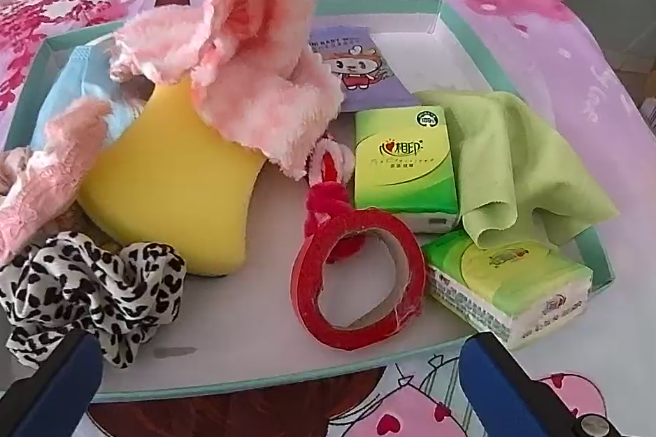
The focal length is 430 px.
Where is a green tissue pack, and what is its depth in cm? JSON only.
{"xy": [403, 151], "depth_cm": 19.7}
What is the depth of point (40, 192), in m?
0.142
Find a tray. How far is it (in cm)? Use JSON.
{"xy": [236, 333], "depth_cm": 17.9}
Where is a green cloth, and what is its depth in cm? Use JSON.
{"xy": [523, 185], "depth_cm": 16.1}
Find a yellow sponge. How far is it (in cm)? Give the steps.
Location: (170, 182)
Endpoints: (122, 135), (245, 238)
Size in pixels = sqrt((245 - 122)^2 + (238 - 135)^2) = 160 px
Actual size ≈ 6.8 cm
Distance = focal length * actual size / size in pixels = 430 * 6.8 / 160 = 18.3 cm
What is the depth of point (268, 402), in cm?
16.6
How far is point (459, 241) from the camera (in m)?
0.173
